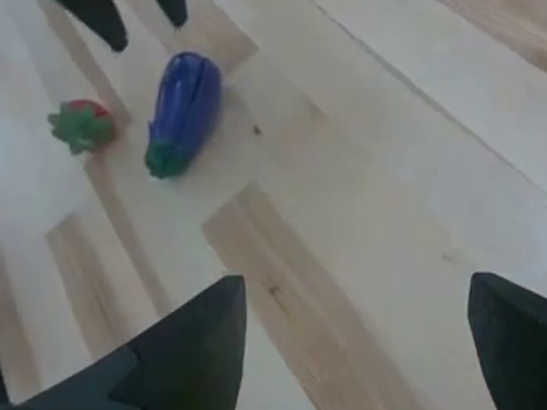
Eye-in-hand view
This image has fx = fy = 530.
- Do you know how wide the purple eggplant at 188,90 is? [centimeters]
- about 3.3 cm
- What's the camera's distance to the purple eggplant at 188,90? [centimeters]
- about 29.8 cm
